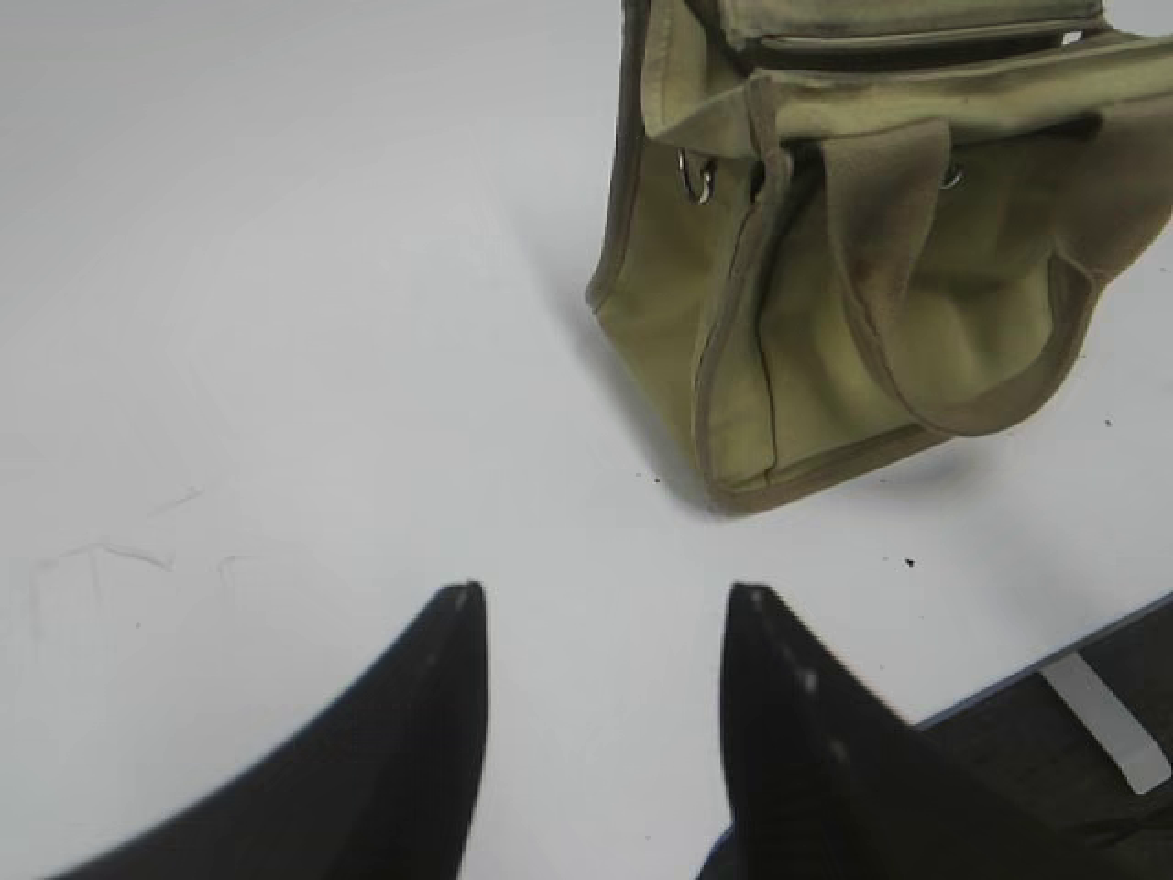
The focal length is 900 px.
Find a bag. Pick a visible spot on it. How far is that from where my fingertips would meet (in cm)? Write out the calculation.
Where the fingertips would meet: pixel (607, 676), depth: about 12.0 cm
Bag: pixel (825, 330), depth: about 33.3 cm
Ahead = object depth - fingertip depth = 33.3 - 12.0 = 21.3 cm
Right of the fingertips: about 8.5 cm
Down from the fingertips: about -6.4 cm
Straight-line distance = sqrt(ahead^2 + right^2 + down^2) = sqrt(21.3^2 + 8.5^2 + (-6.4)^2) = 23.8 cm
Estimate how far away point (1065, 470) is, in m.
0.379
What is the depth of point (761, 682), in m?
0.097
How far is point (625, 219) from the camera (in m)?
0.343
